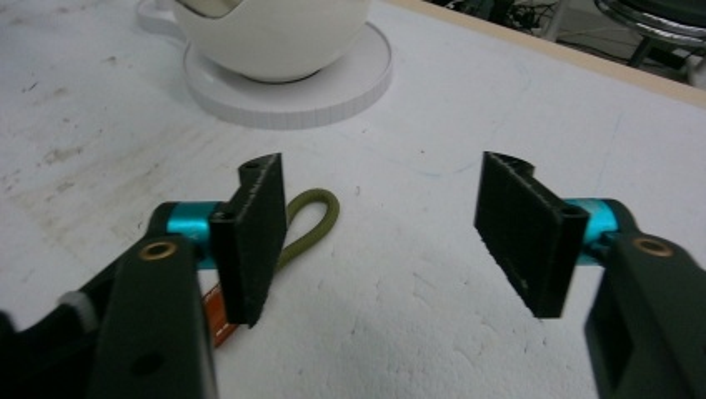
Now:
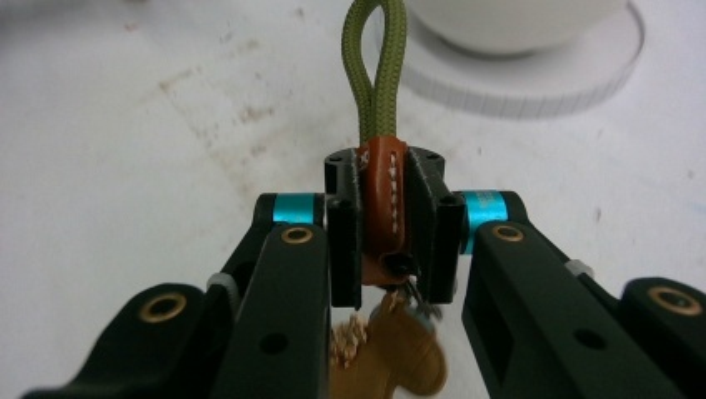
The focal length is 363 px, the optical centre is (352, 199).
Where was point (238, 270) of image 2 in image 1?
on the gripper
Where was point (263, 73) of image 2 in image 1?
[72, 117]
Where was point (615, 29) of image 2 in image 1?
[372, 53]
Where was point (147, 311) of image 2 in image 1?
on the gripper
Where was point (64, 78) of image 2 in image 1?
out of view
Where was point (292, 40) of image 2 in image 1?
[103, 85]
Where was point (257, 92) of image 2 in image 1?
[65, 135]
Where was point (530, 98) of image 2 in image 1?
[306, 111]
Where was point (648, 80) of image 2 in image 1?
[400, 89]
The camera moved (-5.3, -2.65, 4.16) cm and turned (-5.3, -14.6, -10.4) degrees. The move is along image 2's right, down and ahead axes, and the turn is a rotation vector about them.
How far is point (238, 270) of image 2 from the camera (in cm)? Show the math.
Same point in image 1: it moves with the camera, so can't triangulate
Depth ≈ 7.5 cm
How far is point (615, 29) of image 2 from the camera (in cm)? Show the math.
Same point in image 1: (372, 53)
Lens distortion: small
With the camera's turn undone = (372, 53) rotated by (5.3, 14.6, 10.4) degrees = (504, 18)
Shift in x = 504 − 615 = -111 px
Pixels from centre = 504 − 352 = 152 px
Depth = (focal length × move right − pixels from centre × move ahead) / shift = (363 × (-5.3) − 152 × 4.16) / (-111) = (-1923.9 − 632.32) / (-111) = -2556.22 / (-111) = 23.0 cm
